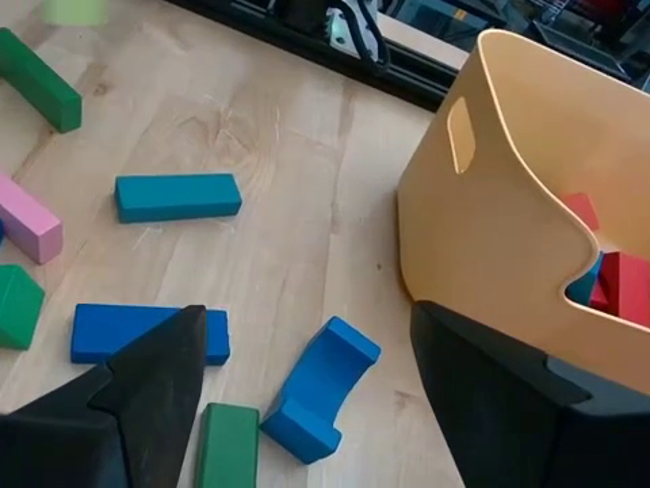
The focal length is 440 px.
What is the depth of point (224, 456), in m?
0.18
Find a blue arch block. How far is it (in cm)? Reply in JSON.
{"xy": [343, 353], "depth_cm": 21.7}
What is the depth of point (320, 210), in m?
0.31
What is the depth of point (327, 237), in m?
0.29
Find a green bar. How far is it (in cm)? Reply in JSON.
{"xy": [38, 83], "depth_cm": 25.8}
